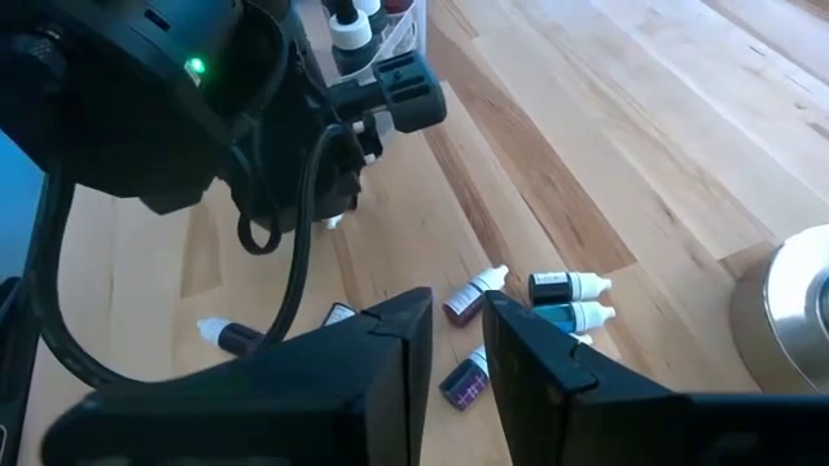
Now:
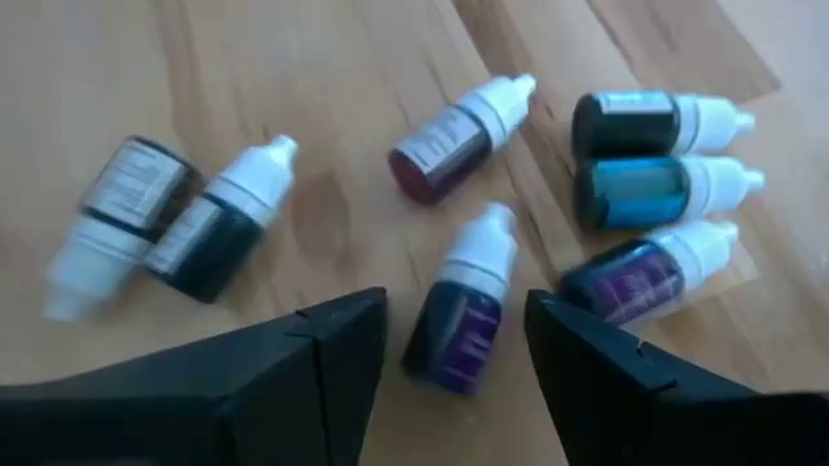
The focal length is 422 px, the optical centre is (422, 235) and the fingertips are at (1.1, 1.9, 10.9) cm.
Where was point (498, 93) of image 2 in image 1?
[488, 277]
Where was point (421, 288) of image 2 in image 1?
[458, 364]
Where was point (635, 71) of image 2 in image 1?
[561, 256]
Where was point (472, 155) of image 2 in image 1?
[478, 305]
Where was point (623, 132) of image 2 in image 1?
[546, 292]
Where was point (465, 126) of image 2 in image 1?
[474, 292]
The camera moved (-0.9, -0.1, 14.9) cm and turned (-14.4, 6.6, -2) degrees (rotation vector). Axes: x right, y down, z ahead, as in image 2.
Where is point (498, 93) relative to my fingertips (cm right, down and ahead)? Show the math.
Same point in image 1: (488, 277)
Lens distortion: small
Corrected for the turn = (488, 277) rotated by (14.4, -6.6, 2) degrees = (439, 172)
Parallax in y = 172 − 93 = 79 px
Pixels from centre = 172 − 235 = -63 px
Depth = (focal length × move down − pixels from centre × move ahead) ÷ parallax = (422 × (-0.1) − (-63) × 14.9) ÷ 79 = (-42.2 − (-938.7)) ÷ 79 = 896.5 ÷ 79 = 11.3 cm
Right of the camera = (x − centre x) × depth ÷ focal length = (498 − 422) × 11.3 ÷ 422 = 2.0 cm
Down from the camera = (y − centre y) × depth ÷ focal length = (93 − 235) × 11.3 ÷ 422 = -3.8 cm
Offset = (right, down, depth) − fingertips = (2.0, -3.8, 11.3) − (1.1, 1.9, 10.9) = (0.9, -5.7, 0.4) cm
Is that point where the fingertips would close? no
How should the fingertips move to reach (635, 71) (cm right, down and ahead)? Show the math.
Same point in image 1: (561, 256)
Lens distortion: small
Corrected for the turn = (561, 256) rotated by (14.4, -6.6, 2) degrees = (512, 154)
Parallax in x = 512 − 635 = -123 px
Pixels from centre = 512 − 422 = 90 px
Depth = (focal length × move right − pixels from centre × move ahead) ÷ parallax = (422 × (-0.9) − 90 × 14.9) ÷ (-123) = (-379.8 − 1341) ÷ (-123) = -1720.8 ÷ (-123) = 14.0 cm
Right of the camera = (x − centre x) × depth ÷ focal length = (635 − 422) × 14.0 ÷ 422 = 7.1 cm
Down from the camera = (y − centre y) × depth ÷ focal length = (71 − 235) × 14.0 ÷ 422 = -5.4 cm
Offset = (right, down, depth) − fingertips = (7.1, -5.4, 14.0) − (1.1, 1.9, 10.9) = (6.0, -7.3, 3.1) cm
Is that point where the fingertips would close? no
